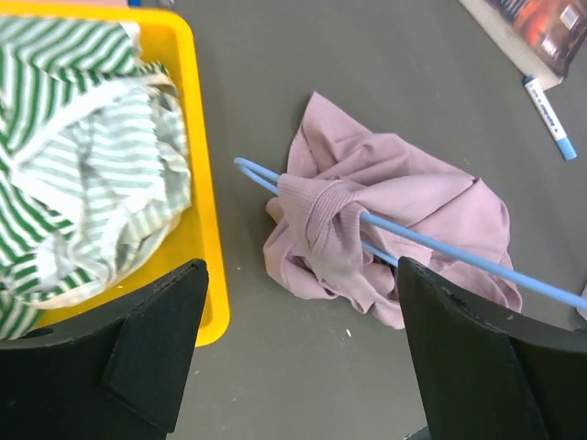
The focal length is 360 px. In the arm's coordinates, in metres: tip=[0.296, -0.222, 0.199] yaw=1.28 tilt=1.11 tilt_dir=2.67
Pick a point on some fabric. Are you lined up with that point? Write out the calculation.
Fabric: pixel (347, 170)
Going straight down, the gripper lands at: (236, 283)
Gap right in the image: about 0.090 m
Gap up in the image: about 0.100 m
Image right, in the arm's axes = (cos(yaw), sin(yaw)) = (cos(1.28), sin(1.28)) = (0.287, 0.958)
Image up, in the arm's axes = (-sin(yaw), cos(yaw)) = (-0.958, 0.287)
Move = gap right * image right + gap up * image up = 0.090 * (0.287, 0.958) + 0.100 * (-0.958, 0.287) = (-0.070, 0.115) m
New position = tip + move = (0.296, -0.222) + (-0.070, 0.115) = (0.226, -0.107) m
Length of the move = sqrt((-0.070)^2 + 0.115^2) = 0.135 m
Lined up (within 0.02 m)? 0.135 >= 0.02, so no
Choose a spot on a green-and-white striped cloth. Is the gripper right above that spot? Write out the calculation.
Green-and-white striped cloth: pixel (94, 170)
Going straight down, the gripper lands at: (236, 283)
Gap right in the image: about -0.109 m
Gap up in the image: about 0.074 m
Image right, in the arm's axes = (cos(yaw), sin(yaw)) = (cos(1.28), sin(1.28)) = (0.287, 0.958)
Image up, in the arm's axes = (-sin(yaw), cos(yaw)) = (-0.958, 0.287)
Move = gap right * image right + gap up * image up = -0.109 * (0.287, 0.958) + 0.074 * (-0.958, 0.287) = (-0.102, -0.083) m
New position = tip + move = (0.296, -0.222) + (-0.102, -0.083) = (0.194, -0.305) m
Length of the move = sqrt((-0.102)^2 + (-0.083)^2) = 0.132 m
Lined up (within 0.02 m)? 0.132 >= 0.02, so no
